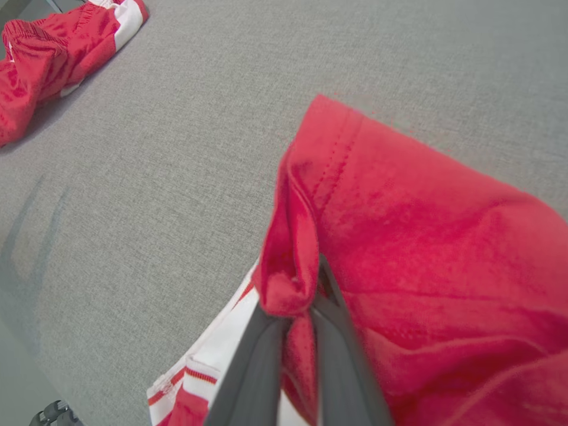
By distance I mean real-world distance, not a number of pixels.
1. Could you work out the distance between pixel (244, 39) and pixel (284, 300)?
~9.0 inches
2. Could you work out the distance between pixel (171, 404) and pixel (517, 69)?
~9.6 inches
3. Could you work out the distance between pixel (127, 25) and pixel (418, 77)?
~11.5 inches
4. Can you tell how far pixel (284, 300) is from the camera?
~3.0 inches
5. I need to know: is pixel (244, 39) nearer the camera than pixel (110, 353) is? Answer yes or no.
No
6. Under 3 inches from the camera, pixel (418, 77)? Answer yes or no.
No
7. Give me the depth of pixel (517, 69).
~5.8 inches
